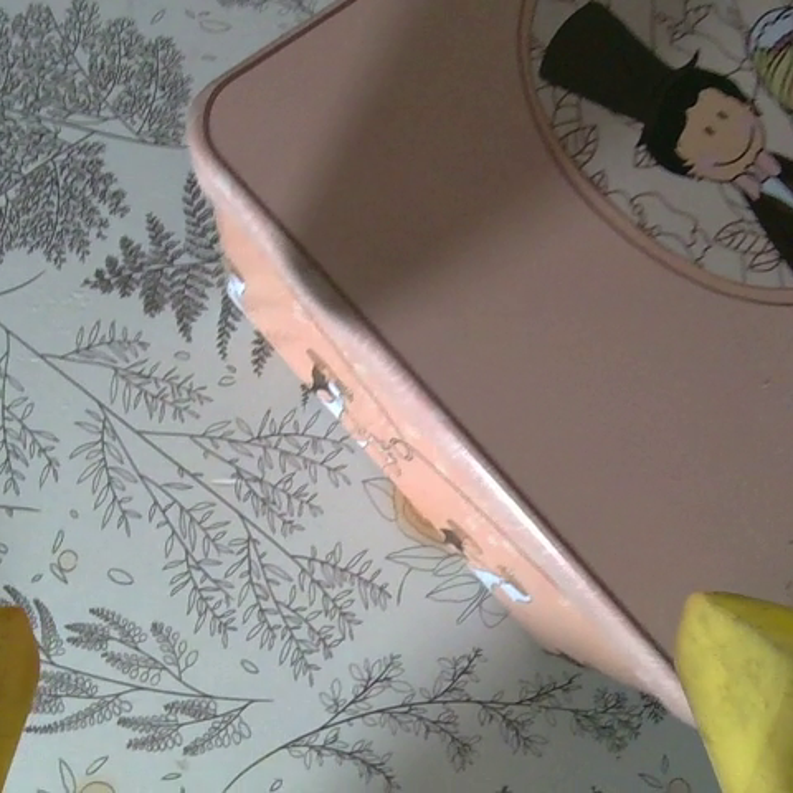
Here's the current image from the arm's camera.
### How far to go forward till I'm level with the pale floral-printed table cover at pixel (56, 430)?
The pale floral-printed table cover at pixel (56, 430): 10.8 centimetres.

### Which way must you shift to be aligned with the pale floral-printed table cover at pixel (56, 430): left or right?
My answer: left.

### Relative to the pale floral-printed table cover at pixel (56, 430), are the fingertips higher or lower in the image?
In the image, the fingertips appear lower than the pale floral-printed table cover at pixel (56, 430).

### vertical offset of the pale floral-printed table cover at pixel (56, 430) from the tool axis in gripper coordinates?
In the gripper's own frame, the vertical correction needed to align with the pale floral-printed table cover at pixel (56, 430) is 2.6 centimetres down.

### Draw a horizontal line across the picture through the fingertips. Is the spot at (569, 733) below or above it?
The spot at (569, 733) appears below the fingertips in the picture.

